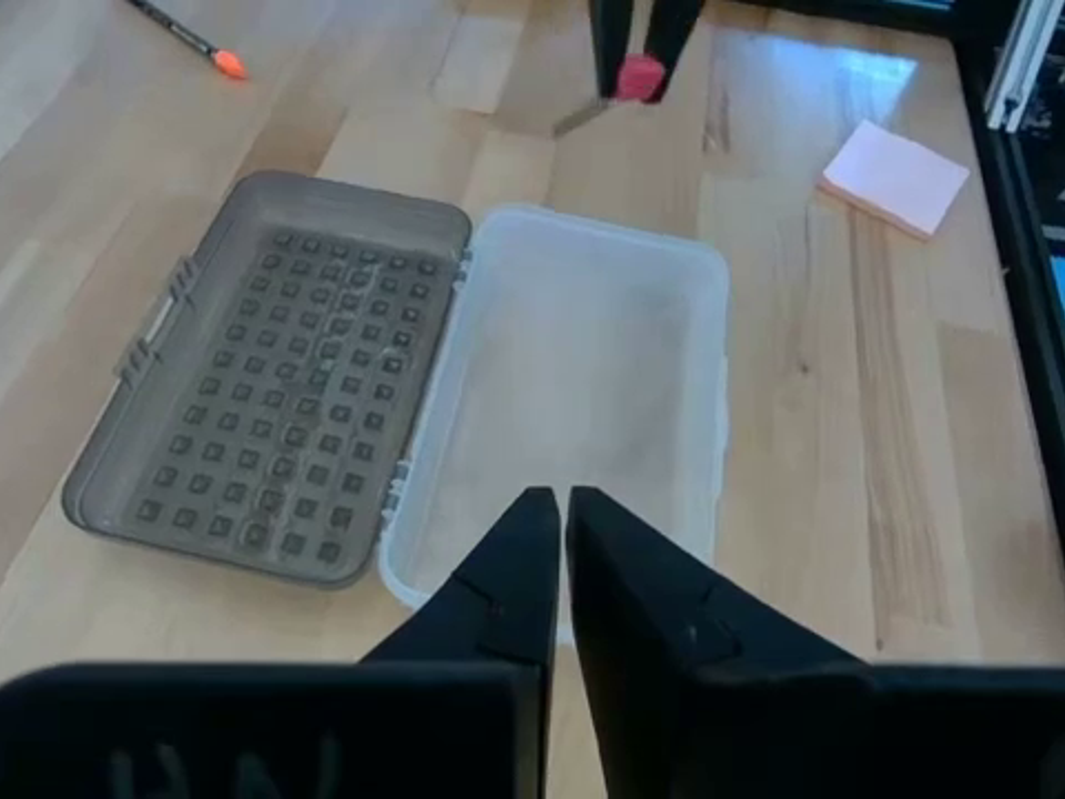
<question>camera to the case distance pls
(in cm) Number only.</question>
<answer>37.6</answer>
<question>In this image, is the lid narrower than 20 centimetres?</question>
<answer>Yes.</answer>
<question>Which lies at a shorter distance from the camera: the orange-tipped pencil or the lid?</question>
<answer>lid</answer>
